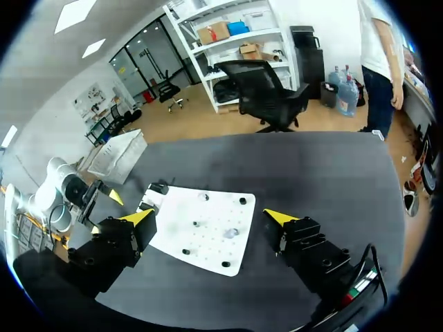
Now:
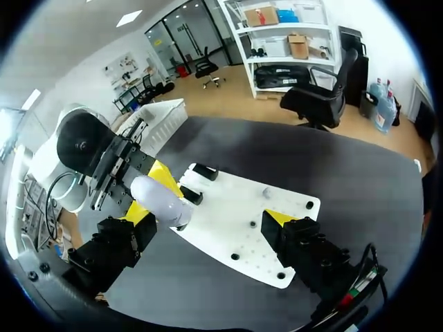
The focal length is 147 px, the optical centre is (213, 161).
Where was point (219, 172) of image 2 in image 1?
[169, 187]
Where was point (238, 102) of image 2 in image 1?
[202, 120]
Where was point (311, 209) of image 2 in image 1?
[246, 205]
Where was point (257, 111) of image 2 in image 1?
[220, 126]
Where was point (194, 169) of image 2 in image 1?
[150, 188]
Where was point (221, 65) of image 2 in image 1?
[183, 86]
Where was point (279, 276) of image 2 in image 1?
[224, 264]
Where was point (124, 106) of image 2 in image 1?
[96, 138]
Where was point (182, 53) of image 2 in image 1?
[146, 79]
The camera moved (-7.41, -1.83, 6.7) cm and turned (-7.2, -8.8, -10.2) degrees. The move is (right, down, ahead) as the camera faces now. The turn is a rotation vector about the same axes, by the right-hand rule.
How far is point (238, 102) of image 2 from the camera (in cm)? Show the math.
In image 1: (202, 120)
Lens distortion: too large to triangulate
Depth ≈ 196.1 cm
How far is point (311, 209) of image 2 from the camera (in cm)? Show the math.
In image 1: (246, 205)
Lens distortion: too large to triangulate
Depth ≈ 19.3 cm
